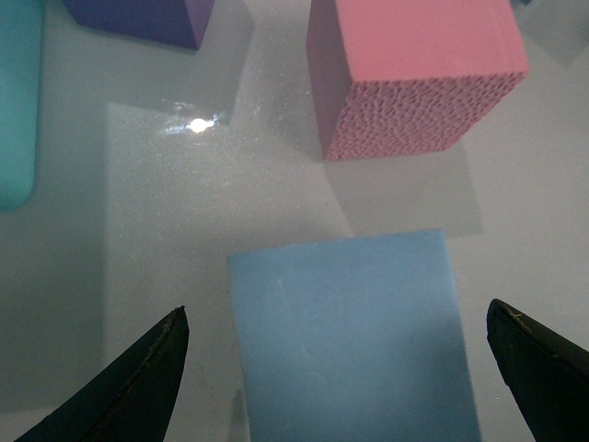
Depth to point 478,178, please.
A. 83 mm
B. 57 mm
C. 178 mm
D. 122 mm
C.
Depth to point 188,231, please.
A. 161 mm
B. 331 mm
A.
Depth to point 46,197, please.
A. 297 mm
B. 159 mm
B.
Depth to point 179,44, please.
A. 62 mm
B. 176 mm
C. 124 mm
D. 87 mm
B.
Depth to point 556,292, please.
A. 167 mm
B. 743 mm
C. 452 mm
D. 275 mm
A.
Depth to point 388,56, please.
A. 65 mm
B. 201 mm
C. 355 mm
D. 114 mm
D.
